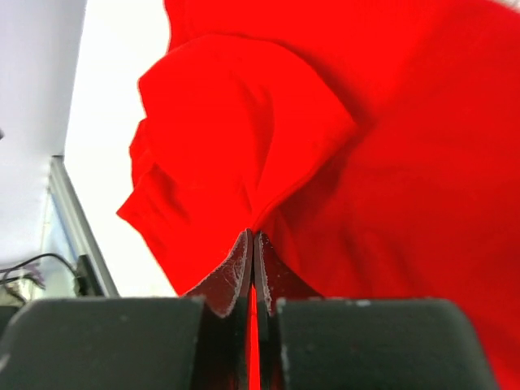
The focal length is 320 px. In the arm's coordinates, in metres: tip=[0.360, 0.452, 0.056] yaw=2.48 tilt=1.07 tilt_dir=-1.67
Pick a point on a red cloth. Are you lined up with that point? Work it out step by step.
Red cloth: at (349, 129)
Where the gripper would land if it went straight down: (295, 232)
Error right in the image ≈ 0.034 m
Error up in the image ≈ 0.051 m
Image right, in the arm's axes = (cos(yaw), sin(yaw)) = (cos(2.48), sin(2.48)) = (-0.789, 0.614)
Image up, in the arm's axes = (-sin(yaw), cos(yaw)) = (-0.614, -0.789)
Move = error right · image right + error up · image up = 0.034 · (-0.789, 0.614) + 0.051 · (-0.614, -0.789) = (-0.058, -0.019) m
New position = tip + move = (0.360, 0.452) + (-0.058, -0.019) = (0.302, 0.433) m
Length of the move = √((-0.058)² + (-0.019)²) = 0.061 m
Lined up (within 0.02 m)? 0.061 ≥ 0.02, so no
